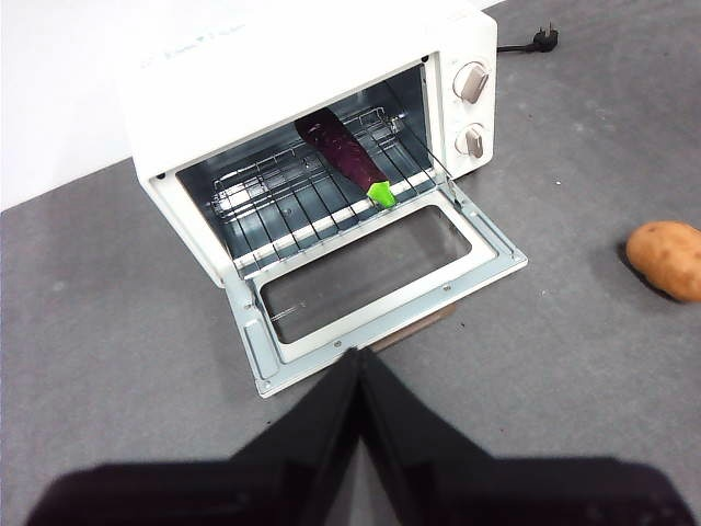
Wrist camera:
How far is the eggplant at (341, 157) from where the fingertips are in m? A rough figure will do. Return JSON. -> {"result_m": 0.44}
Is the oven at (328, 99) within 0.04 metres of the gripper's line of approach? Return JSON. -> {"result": false}
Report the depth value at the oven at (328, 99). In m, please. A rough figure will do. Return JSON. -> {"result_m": 0.45}
